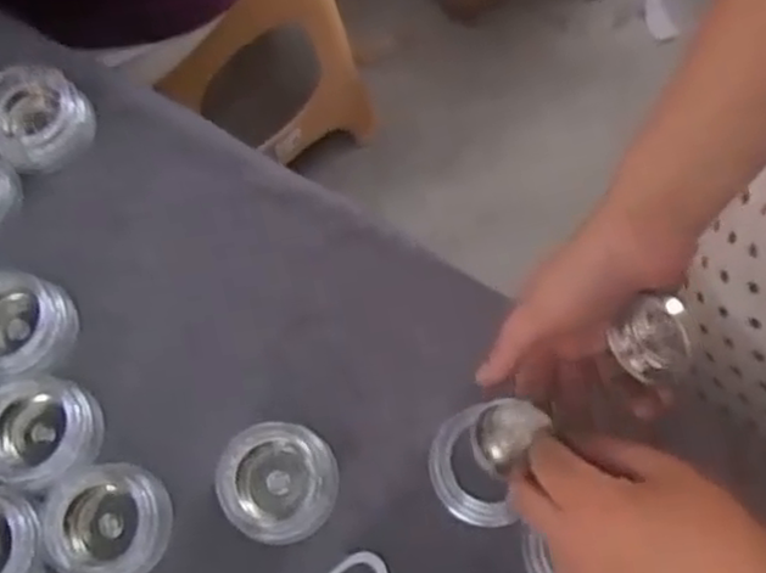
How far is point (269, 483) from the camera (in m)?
0.455
